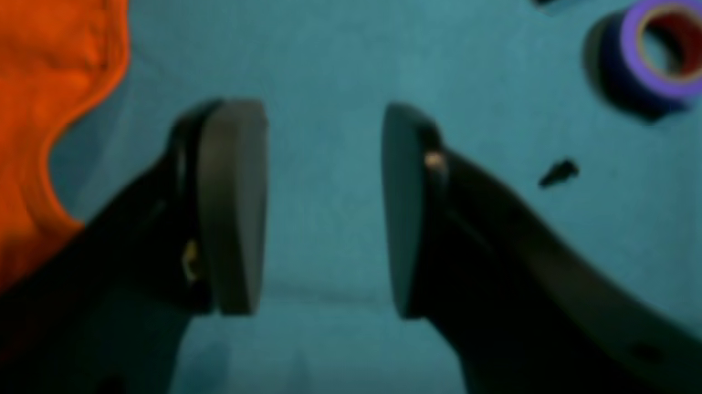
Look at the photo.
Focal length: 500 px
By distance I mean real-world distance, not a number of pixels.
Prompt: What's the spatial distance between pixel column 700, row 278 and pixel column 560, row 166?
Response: 8.2 cm

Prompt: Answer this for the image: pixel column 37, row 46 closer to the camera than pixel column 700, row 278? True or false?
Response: true

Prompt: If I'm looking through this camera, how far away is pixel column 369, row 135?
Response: 22.2 cm

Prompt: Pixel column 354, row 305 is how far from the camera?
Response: 21.6 cm

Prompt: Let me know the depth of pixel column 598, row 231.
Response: 23.4 cm

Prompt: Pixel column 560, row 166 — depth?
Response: 23.3 cm

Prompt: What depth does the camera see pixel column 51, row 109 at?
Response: 19.9 cm

